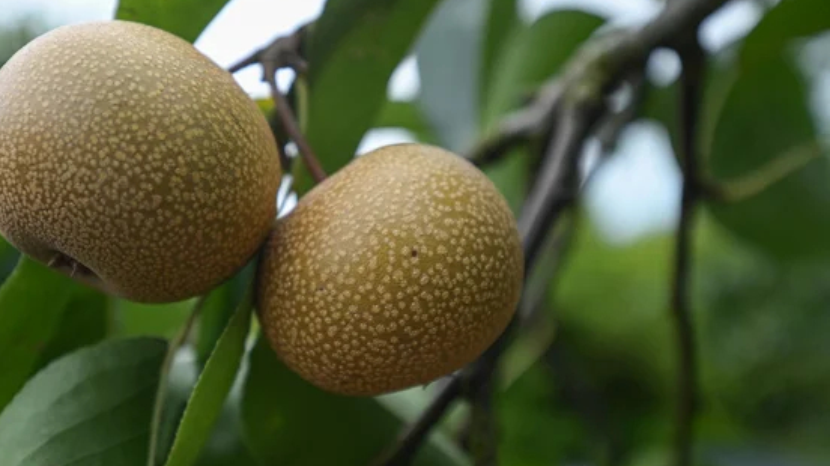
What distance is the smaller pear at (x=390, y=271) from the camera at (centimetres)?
35.5
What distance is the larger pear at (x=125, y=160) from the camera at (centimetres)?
34.2
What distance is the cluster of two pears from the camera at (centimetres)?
35.2
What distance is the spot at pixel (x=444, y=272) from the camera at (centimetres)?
35.5
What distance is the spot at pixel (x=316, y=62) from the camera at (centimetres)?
43.1
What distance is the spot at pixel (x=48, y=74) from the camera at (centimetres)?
34.7
